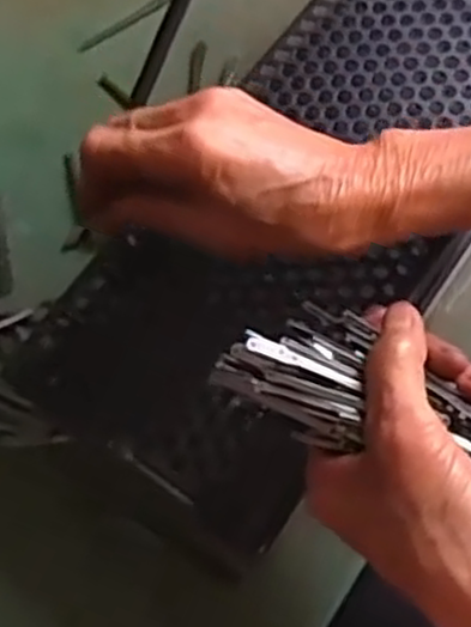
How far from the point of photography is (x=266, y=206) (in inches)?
14.34

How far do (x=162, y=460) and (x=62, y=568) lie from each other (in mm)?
93

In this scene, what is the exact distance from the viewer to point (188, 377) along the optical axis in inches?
17.06

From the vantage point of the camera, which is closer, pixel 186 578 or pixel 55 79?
pixel 186 578

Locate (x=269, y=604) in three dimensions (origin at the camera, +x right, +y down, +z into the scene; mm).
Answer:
(18, 135, 440)

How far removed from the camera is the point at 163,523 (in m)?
0.457

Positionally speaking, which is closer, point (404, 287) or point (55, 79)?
point (404, 287)

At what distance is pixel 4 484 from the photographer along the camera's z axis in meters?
0.478

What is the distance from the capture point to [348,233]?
372 mm

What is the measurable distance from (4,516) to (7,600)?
0.039 meters

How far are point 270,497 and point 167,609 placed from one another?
0.084m

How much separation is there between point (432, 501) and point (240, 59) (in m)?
0.354

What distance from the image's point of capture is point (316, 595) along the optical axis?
43.6 centimetres

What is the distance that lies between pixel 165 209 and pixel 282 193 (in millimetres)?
57

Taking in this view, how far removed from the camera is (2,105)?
22.70 inches

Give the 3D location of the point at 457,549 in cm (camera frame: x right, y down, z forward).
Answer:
(7.3, 7.7, 29.6)

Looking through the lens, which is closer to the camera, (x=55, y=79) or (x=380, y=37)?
(x=380, y=37)

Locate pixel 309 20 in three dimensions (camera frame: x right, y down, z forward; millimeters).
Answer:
(40, -160, 476)

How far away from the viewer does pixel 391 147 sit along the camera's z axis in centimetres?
38.3

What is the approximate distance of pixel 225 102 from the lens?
1.206 ft

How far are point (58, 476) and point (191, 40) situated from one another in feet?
0.903
